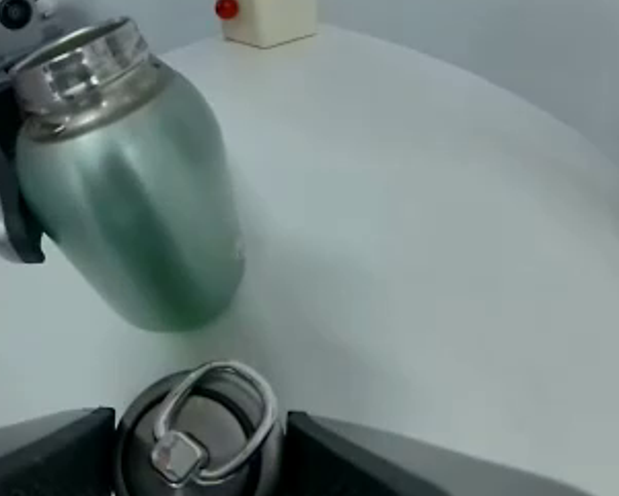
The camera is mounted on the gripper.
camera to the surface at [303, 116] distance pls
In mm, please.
In camera coordinates, the surface at [303, 116] has a depth of 268 millimeters.
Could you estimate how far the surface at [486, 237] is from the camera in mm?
The distance between the lens and the surface at [486, 237] is 188 millimeters.
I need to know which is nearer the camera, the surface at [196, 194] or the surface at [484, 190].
In this photo, of the surface at [196, 194] and the surface at [484, 190], the one closer to the camera is the surface at [196, 194].
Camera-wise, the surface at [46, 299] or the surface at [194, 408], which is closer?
Between the surface at [46, 299] and the surface at [194, 408], the one that comes first in depth is the surface at [194, 408].
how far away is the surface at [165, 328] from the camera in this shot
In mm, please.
The depth at the surface at [165, 328] is 129 millimeters.
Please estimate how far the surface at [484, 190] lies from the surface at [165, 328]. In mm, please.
The real-world distance between the surface at [484, 190] and the surface at [165, 328] is approximately 218 millimeters.
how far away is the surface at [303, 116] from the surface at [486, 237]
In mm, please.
The surface at [486, 237] and the surface at [303, 116] are 173 millimeters apart.
